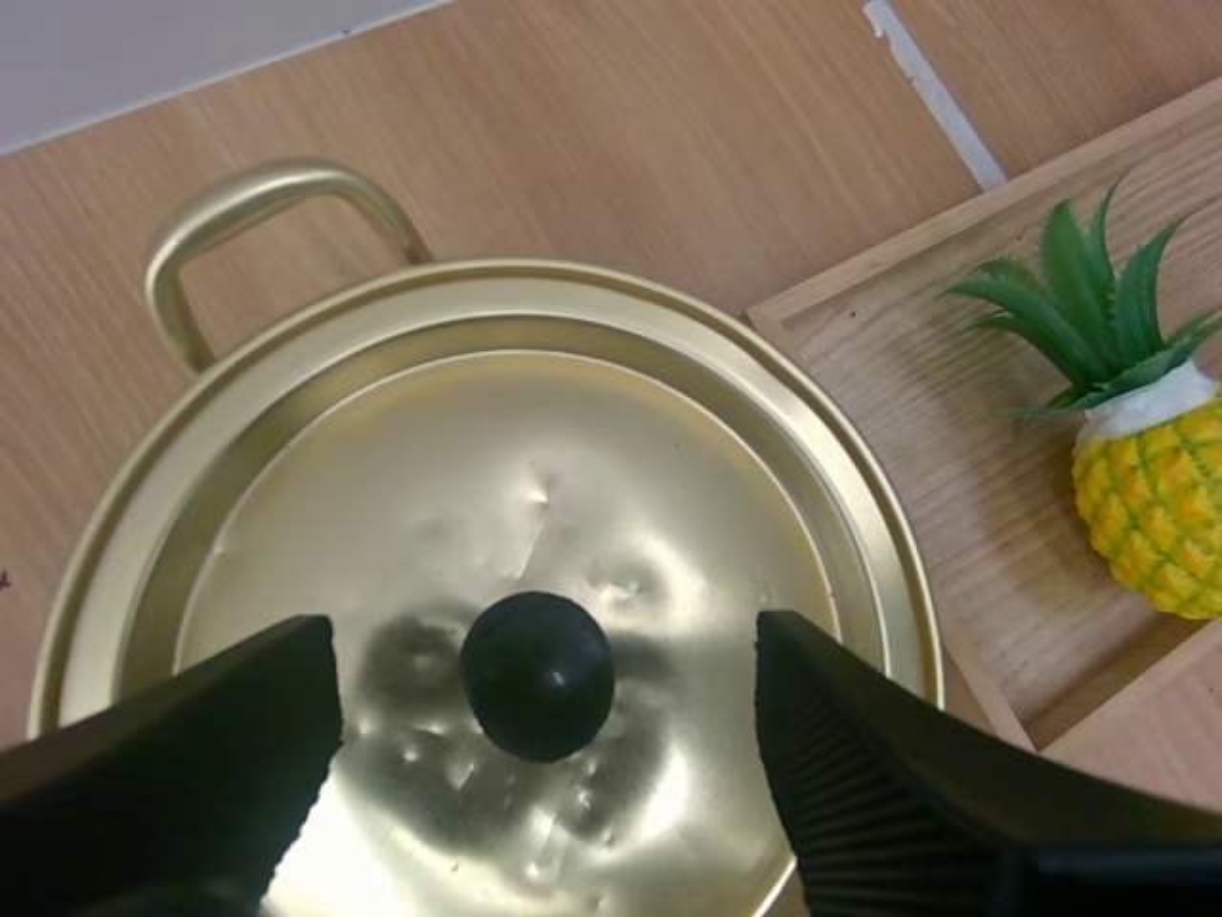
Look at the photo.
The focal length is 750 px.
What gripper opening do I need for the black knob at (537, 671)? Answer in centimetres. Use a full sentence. The black knob at (537, 671) has a width of 2.5 cm.
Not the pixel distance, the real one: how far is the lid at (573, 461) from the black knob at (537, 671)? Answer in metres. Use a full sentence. Between the lid at (573, 461) and the black knob at (537, 671), the distance is 0.051 m.
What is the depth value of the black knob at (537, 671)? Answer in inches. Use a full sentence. From the lens, the black knob at (537, 671) is about 4.7 in away.
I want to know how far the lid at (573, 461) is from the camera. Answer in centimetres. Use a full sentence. From the viewpoint of this photo, the lid at (573, 461) is 15.6 cm away.
